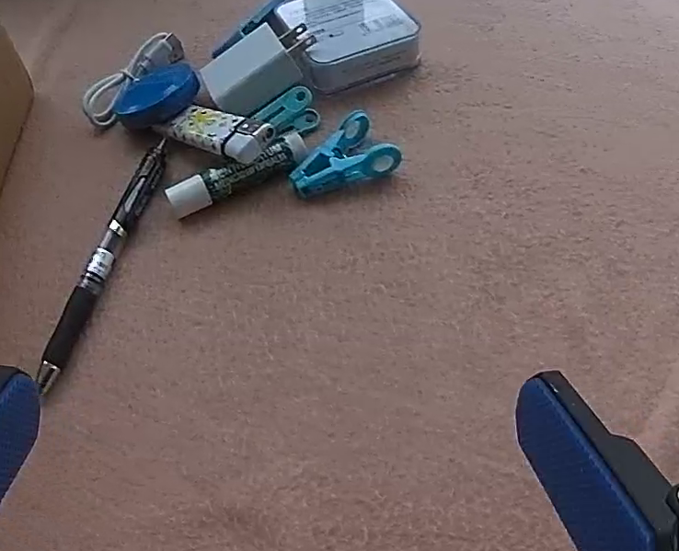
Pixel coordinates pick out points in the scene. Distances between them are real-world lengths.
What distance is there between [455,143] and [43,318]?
0.727 ft

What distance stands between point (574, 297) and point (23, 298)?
0.843 feet

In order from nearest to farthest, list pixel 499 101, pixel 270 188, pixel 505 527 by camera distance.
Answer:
pixel 505 527 < pixel 270 188 < pixel 499 101

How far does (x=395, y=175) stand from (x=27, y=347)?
0.195 m

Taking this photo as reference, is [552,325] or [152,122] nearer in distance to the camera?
[552,325]

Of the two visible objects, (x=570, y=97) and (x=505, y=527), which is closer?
(x=505, y=527)

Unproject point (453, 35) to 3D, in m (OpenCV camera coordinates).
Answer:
(0.074, -0.147, 0.329)

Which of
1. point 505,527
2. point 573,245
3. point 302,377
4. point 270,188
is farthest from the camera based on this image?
point 270,188

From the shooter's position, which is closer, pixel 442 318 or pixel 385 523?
pixel 385 523

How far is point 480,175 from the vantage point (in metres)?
0.273

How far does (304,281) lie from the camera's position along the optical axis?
24.8 cm

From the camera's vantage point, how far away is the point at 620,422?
0.209m

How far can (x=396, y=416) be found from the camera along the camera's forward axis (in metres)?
0.217

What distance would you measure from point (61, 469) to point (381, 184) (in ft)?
0.640

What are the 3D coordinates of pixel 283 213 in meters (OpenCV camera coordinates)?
(-0.026, -0.029, 0.266)

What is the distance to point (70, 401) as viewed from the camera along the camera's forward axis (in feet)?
0.726

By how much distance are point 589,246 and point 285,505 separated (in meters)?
0.174

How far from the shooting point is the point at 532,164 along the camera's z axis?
0.275 m

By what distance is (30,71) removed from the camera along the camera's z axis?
336mm

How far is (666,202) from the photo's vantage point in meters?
0.259

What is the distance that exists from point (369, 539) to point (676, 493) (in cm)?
14.1

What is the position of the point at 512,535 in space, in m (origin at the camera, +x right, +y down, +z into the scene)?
(0.066, 0.098, 0.191)

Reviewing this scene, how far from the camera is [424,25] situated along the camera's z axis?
334 mm
